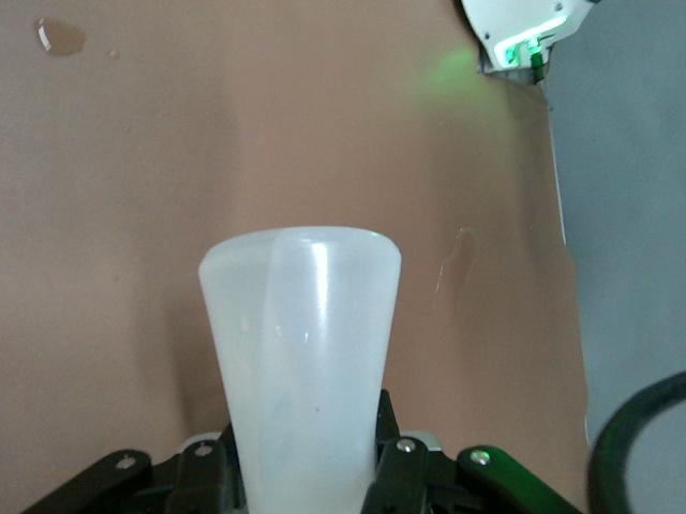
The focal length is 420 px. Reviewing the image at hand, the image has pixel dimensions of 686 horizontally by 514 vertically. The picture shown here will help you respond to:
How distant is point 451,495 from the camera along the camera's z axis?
10.3cm

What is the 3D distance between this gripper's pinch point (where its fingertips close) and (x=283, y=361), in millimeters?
60

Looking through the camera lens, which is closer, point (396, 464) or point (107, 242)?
point (396, 464)

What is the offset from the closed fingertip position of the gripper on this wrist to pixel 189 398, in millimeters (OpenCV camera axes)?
(-86, 27, 91)

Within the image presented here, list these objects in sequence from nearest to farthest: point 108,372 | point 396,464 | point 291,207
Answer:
1. point 396,464
2. point 108,372
3. point 291,207

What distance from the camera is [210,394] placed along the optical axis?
0.867 feet

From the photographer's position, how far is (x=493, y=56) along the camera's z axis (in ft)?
1.640

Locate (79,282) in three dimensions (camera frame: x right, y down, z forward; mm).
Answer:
(-143, 13, 221)

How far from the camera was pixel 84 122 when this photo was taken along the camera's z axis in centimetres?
22.5

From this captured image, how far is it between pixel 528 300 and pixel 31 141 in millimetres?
548

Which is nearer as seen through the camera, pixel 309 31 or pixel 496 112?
pixel 309 31

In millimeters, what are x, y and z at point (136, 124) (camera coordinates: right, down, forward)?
(-123, -79, 243)

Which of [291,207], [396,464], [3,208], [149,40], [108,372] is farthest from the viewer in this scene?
[291,207]

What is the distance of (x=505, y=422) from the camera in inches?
19.75

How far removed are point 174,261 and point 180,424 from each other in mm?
99

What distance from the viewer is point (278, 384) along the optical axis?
0.114 meters

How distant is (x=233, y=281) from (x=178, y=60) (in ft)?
0.685

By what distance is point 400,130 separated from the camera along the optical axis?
0.400 m

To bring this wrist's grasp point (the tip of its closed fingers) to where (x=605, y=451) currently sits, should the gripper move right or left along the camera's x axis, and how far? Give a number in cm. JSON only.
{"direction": "right", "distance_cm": 8.4}

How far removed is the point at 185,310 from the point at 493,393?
0.379 metres

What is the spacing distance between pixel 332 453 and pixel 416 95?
15.07 inches

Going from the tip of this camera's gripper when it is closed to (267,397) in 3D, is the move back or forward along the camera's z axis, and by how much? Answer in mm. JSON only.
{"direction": "back", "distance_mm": 48}

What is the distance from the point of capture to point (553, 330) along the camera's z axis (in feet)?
1.986

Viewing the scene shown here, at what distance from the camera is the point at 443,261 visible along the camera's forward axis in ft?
1.432

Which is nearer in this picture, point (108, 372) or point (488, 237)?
point (108, 372)

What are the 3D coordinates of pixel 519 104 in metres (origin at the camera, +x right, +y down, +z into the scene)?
(0.240, -0.214, 0.569)

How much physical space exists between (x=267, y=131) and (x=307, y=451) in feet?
0.795
